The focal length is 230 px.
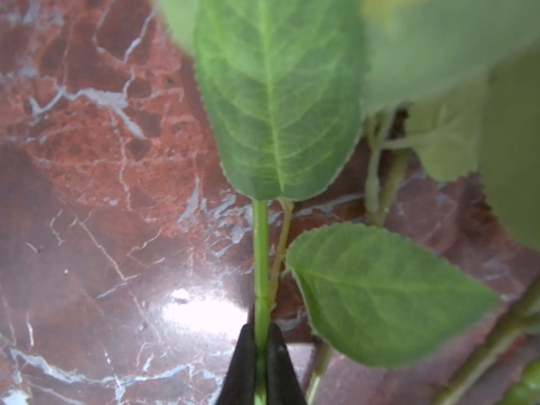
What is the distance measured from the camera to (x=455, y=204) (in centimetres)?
7.9

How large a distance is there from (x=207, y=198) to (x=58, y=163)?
6.8 centimetres

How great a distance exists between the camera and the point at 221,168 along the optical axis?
0.09m

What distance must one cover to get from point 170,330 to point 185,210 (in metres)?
0.06

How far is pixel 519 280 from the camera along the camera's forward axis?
0.08 m

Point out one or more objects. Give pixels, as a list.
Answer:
- stem [261, 252]

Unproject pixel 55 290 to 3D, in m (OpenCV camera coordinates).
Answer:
(-0.107, 0.041, 0.107)

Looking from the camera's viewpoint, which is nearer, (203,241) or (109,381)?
(203,241)

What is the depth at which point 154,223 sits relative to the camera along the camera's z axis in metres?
0.09

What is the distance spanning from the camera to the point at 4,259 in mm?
108

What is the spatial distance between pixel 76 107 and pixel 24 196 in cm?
5.0

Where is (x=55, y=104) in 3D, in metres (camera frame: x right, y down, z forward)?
(-0.087, -0.038, 0.088)

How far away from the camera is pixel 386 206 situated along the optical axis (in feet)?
0.27

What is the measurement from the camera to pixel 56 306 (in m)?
0.11

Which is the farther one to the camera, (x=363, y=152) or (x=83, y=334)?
(x=83, y=334)

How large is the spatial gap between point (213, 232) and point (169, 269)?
0.03 meters

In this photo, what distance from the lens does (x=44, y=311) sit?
0.365 ft
